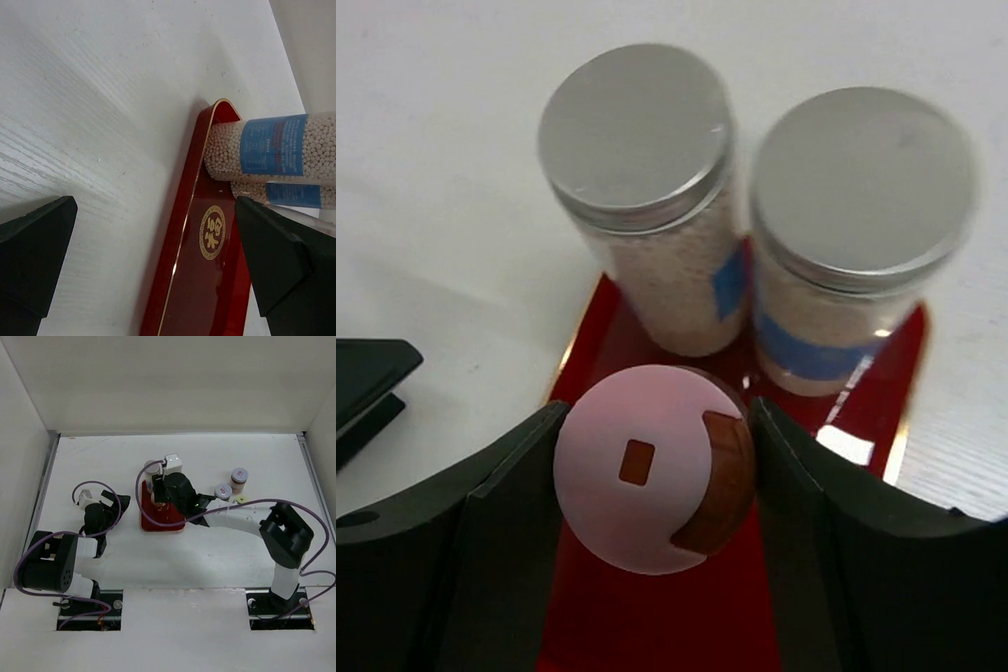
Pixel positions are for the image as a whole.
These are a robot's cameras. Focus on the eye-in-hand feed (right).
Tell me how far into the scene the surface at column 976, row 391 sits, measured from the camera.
about 10.4 in

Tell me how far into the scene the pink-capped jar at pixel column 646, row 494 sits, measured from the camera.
about 4.9 in

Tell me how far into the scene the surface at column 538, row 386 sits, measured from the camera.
about 11.9 in

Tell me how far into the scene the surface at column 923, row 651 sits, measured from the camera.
about 1.9 in

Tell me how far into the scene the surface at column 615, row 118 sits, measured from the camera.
about 6.3 in

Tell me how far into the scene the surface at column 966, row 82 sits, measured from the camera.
about 12.6 in

